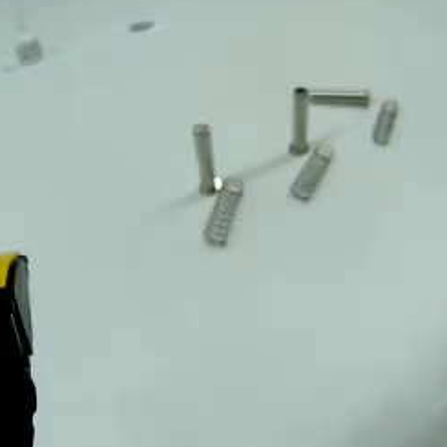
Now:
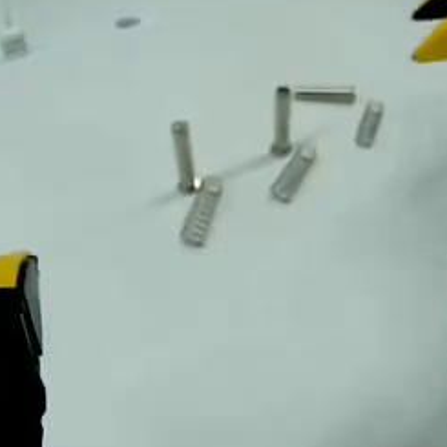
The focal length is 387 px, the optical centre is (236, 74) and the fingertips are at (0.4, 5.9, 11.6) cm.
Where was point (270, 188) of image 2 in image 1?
[290, 188]
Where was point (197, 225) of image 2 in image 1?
[219, 225]
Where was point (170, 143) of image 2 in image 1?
[192, 145]
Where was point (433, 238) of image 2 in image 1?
[446, 234]
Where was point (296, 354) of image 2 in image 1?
[316, 351]
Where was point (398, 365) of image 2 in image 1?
[412, 363]
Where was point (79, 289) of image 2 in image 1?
[99, 291]
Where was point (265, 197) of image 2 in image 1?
[285, 197]
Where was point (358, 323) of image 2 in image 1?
[374, 320]
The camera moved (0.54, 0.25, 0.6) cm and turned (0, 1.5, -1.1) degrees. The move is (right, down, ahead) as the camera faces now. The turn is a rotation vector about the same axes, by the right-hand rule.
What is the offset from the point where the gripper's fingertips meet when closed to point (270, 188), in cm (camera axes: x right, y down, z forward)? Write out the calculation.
Same point in image 1: (290, 188)
Lens distortion: small
Without the rotation = (290, 188) rotated by (0, -1.5, 1.1) degrees = (278, 189)
Disparity in x = 278 - 270 = 8 px, too small to triangulate
Depth ≈ 26.6 cm
Right of the camera ≈ 2.4 cm
Down from the camera ≈ 8.1 cm
Offset = (right, down, depth) - fingertips = (2.4, 8.1, 26.6) - (0.4, 5.9, 11.6) = (2.0, 2.2, 15.0) cm
Between the fingers? no
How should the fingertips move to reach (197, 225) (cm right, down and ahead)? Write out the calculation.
Same point in image 1: (219, 225)
Lens distortion: too large to triangulate
Depth ≈ 24.0 cm
Right of the camera ≈ -2.6 cm
Down from the camera ≈ 9.9 cm
Offset = (right, down, depth) - fingertips = (-2.6, 9.9, 24.0) - (0.4, 5.9, 11.6) = (-3.0, 4.0, 12.4) cm
Between the fingers? no
